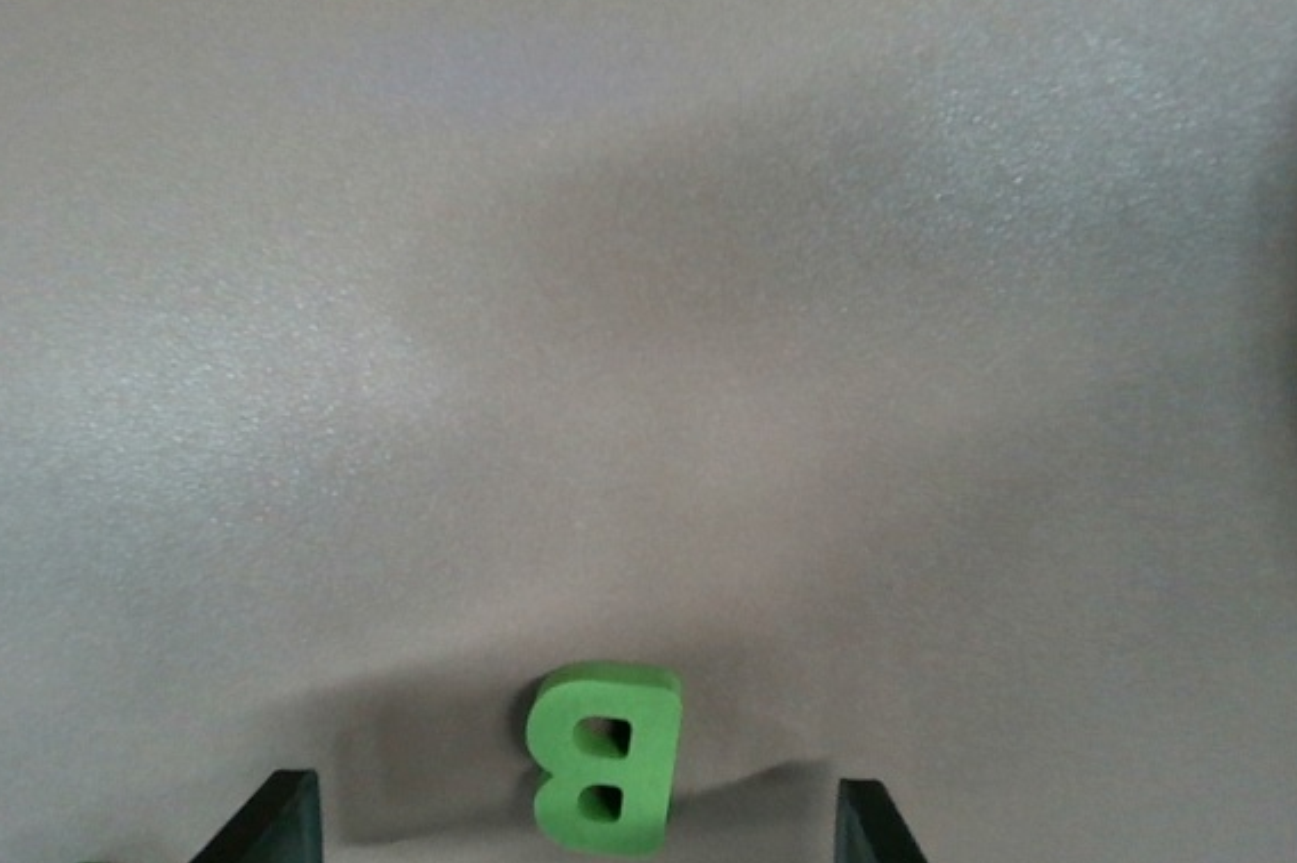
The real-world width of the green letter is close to 2.4 centimeters.
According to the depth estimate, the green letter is 15.2 centimeters from the camera.
